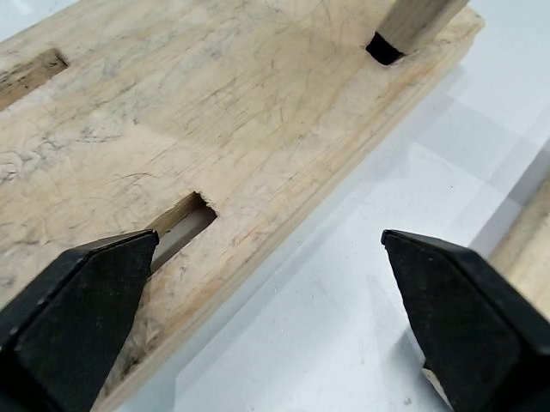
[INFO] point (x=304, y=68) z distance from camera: 127 mm
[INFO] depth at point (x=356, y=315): 113 mm
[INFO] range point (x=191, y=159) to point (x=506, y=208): 157 mm
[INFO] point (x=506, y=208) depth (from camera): 134 mm
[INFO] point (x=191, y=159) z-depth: 108 mm
